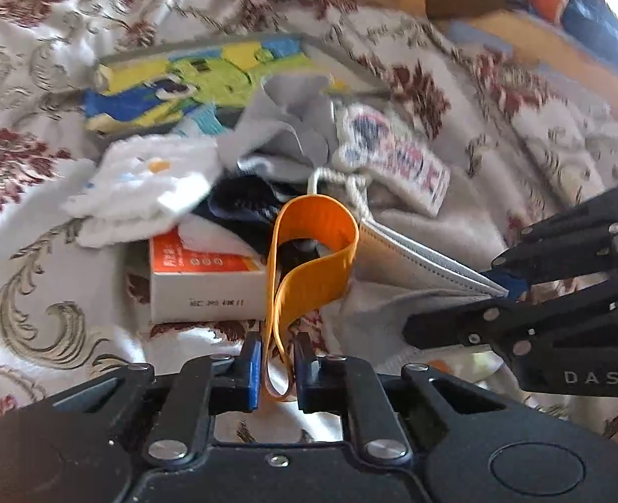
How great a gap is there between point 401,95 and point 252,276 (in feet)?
1.138

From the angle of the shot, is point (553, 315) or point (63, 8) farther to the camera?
point (63, 8)

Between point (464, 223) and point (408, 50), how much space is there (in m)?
0.397

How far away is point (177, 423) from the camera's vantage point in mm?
65

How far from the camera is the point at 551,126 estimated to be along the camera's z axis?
1.201 feet

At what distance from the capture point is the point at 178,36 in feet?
1.725

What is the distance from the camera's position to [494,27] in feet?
1.654

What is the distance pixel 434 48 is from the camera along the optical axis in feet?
1.603

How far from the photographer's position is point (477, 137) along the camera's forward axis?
1.252ft

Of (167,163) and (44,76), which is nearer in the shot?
(167,163)

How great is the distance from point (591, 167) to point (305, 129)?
337mm

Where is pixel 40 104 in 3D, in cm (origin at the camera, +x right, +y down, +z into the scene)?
(-34.4, -19.5, 36.5)

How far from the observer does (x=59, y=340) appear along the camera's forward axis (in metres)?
0.185

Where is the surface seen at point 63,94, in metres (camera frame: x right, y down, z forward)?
(-0.330, -0.218, 0.395)

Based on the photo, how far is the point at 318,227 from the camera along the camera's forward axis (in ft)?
0.590

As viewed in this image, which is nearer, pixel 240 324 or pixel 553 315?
pixel 553 315

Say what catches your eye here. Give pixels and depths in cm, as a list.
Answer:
- floral bed (0, 268): 20.0 cm

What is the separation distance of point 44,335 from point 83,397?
157 mm
